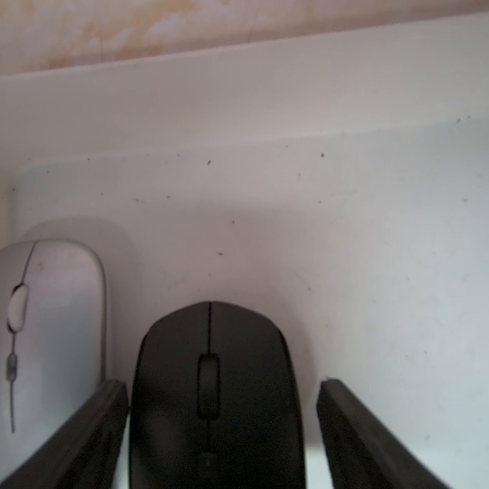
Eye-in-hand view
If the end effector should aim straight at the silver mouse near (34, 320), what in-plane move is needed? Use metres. That's 0.063m to the left and 0.023m up.
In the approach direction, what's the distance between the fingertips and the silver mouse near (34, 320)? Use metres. 0.011m more.
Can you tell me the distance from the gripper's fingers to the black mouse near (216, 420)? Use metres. approx 0.012m
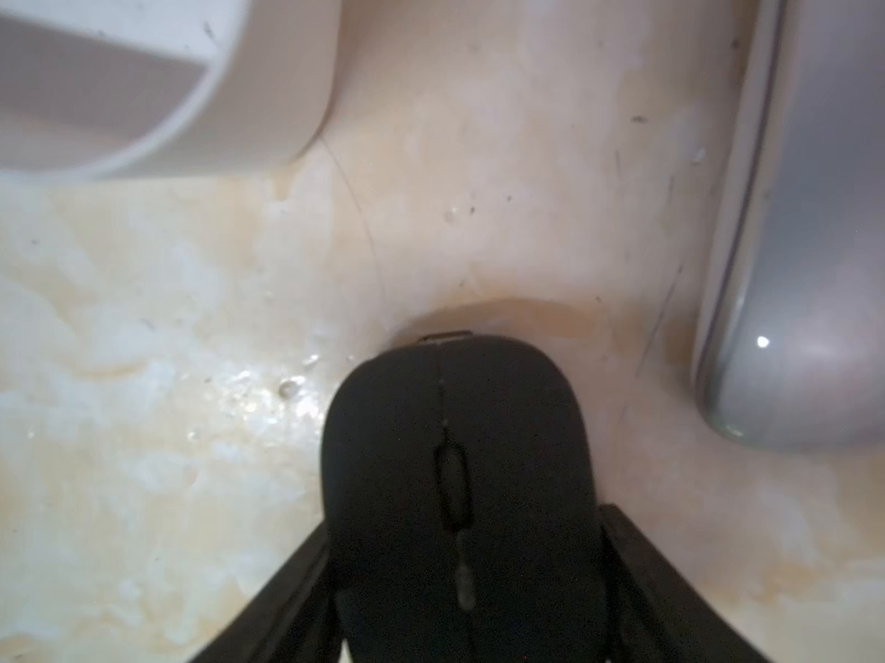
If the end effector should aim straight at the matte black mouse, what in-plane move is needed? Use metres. That's 0.002m to the left and 0.030m up.
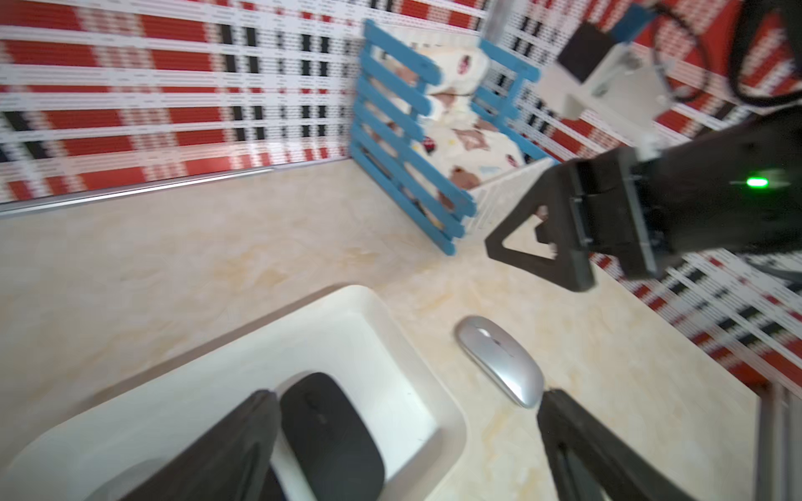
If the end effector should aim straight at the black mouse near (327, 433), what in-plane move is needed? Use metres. That's 0.063m to the left and 0.144m down.
